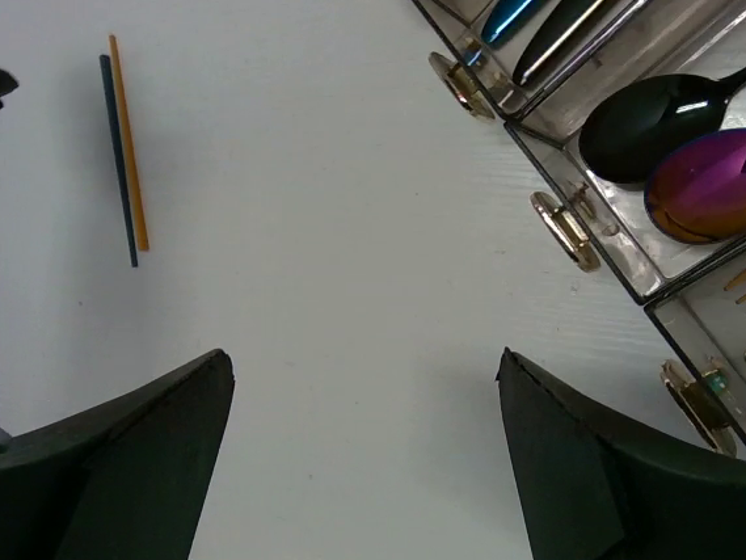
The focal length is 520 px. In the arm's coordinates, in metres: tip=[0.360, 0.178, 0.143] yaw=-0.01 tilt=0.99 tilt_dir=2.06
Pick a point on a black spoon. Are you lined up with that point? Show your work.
Black spoon: pixel (649, 126)
Going straight down, the gripper lands at: (527, 325)
Offset right in the image ≈ 0.055 m
Offset up in the image ≈ 0.082 m
Image right, in the arm's axes = (cos(yaw), sin(yaw)) = (cos(-0.01), sin(-0.01)) = (1.000, -0.010)
Image up, in the arm's axes = (-sin(yaw), cos(yaw)) = (0.010, 1.000)
Move = offset right × image right + offset up × image up = 0.055 × (1.000, -0.010) + 0.082 × (0.010, 1.000) = (0.056, 0.081) m
Goal = tip + move = (0.360, 0.178) + (0.056, 0.081) = (0.416, 0.259) m
Length of the move = √(0.056² + 0.081²) = 0.098 m
Lined up (within 0.02 m)? 0.098 ≥ 0.02, so no
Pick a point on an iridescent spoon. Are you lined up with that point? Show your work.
Iridescent spoon: pixel (720, 185)
Going straight down, the gripper lands at: (527, 325)
Offset right in the image ≈ 0.079 m
Offset up in the image ≈ 0.057 m
Image right, in the arm's axes = (cos(yaw), sin(yaw)) = (cos(-0.01), sin(-0.01)) = (1.000, -0.010)
Image up, in the arm's axes = (-sin(yaw), cos(yaw)) = (0.010, 1.000)
Move = offset right × image right + offset up × image up = 0.079 × (1.000, -0.010) + 0.057 × (0.010, 1.000) = (0.080, 0.056) m
Goal = tip + move = (0.360, 0.178) + (0.080, 0.056) = (0.440, 0.234) m
Length of the move = √(0.080² + 0.056²) = 0.098 m
Lined up (within 0.02 m)? 0.098 ≥ 0.02, so no
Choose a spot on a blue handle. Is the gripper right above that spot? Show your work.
Blue handle: pixel (519, 9)
Going straight down, the gripper lands at: (527, 325)
Offset right in the image ≈ -0.002 m
Offset up in the image ≈ 0.147 m
Image right, in the arm's axes = (cos(yaw), sin(yaw)) = (cos(-0.01), sin(-0.01)) = (1.000, -0.010)
Image up, in the arm's axes = (-sin(yaw), cos(yaw)) = (0.010, 1.000)
Move = offset right × image right + offset up × image up = -0.002 × (1.000, -0.010) + 0.147 × (0.010, 1.000) = (-0.001, 0.147) m
Goal = tip + move = (0.360, 0.178) + (-0.001, 0.147) = (0.359, 0.325) m
Length of the move = √((-0.001)² + 0.147²) = 0.147 m
Lined up (within 0.02 m)? 0.147 ≥ 0.02, so no
